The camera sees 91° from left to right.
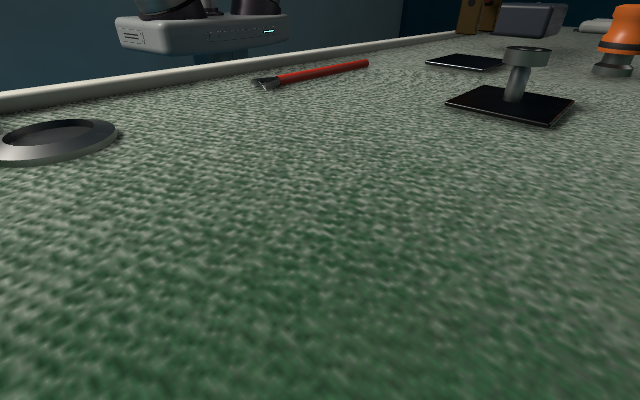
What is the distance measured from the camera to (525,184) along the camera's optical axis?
0.184 metres

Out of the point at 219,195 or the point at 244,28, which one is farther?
the point at 244,28

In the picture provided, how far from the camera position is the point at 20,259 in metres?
0.128

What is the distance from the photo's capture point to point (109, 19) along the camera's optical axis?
155.4 centimetres

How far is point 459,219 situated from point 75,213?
0.614ft

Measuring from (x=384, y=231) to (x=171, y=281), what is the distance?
0.091 meters

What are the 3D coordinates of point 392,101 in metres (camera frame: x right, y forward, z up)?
(0.074, 0.325, 0.101)

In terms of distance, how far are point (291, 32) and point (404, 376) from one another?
261.2 centimetres

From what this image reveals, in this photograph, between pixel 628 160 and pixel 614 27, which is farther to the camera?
pixel 614 27

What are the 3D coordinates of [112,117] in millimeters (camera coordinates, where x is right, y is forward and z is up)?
(-178, 272, 71)

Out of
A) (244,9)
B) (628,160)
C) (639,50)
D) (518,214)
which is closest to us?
(518,214)

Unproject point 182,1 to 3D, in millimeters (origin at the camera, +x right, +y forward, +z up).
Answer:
(-332, 764, 479)

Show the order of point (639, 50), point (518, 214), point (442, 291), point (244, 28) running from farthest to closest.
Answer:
point (244, 28) → point (639, 50) → point (518, 214) → point (442, 291)

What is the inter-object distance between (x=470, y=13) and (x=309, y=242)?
1.486 ft

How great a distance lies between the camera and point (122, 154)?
0.692 ft

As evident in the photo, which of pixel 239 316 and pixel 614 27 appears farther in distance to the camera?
pixel 614 27

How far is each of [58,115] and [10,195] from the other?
14.4cm

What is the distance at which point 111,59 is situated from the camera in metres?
1.622

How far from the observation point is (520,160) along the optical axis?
211mm

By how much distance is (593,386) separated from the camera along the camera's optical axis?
0.291ft

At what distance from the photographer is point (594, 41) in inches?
31.80

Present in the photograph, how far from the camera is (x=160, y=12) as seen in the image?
762mm

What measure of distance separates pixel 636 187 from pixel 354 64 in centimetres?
34.8
